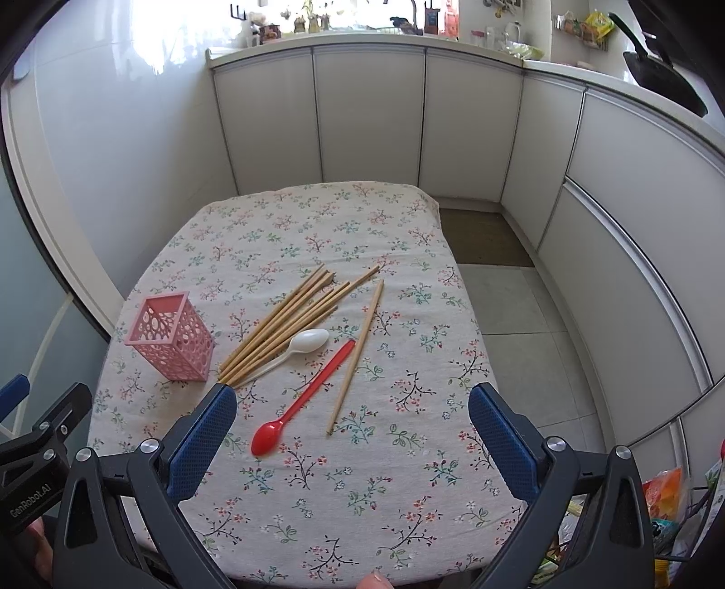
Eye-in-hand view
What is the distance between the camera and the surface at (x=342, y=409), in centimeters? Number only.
30.3

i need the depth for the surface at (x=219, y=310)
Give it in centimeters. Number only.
40.4

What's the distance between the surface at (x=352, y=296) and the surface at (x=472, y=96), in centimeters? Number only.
95.4

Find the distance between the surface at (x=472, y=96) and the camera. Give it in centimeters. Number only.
75.3

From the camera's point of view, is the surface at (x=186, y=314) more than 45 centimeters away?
No.

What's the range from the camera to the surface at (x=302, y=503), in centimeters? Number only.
23.1

